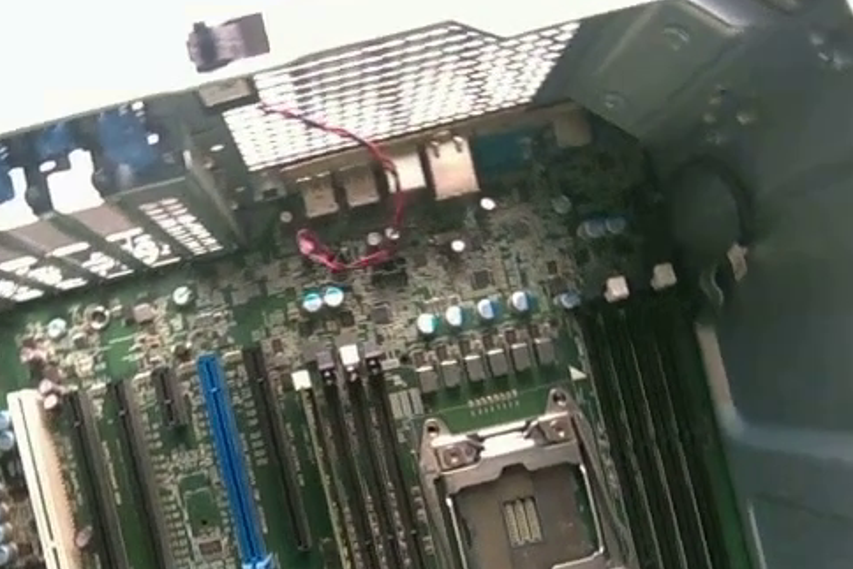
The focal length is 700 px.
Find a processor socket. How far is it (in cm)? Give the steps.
Position in the image: (524, 525)
Edges: (436, 539), (611, 498)
Span in the image = √((611 - 436)² + (539 - 498)²) = 180 px
Physical span ≈ 7.7 cm
Depth = focal length × physical span / span in the image = 700 × 7.7 / 180 = 29.9 cm
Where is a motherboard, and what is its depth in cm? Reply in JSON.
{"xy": [261, 464], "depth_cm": 30.6}
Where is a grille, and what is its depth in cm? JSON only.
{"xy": [390, 88], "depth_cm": 22.4}
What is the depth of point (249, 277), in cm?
30.8
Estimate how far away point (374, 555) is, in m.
0.297
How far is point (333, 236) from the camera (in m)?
0.304
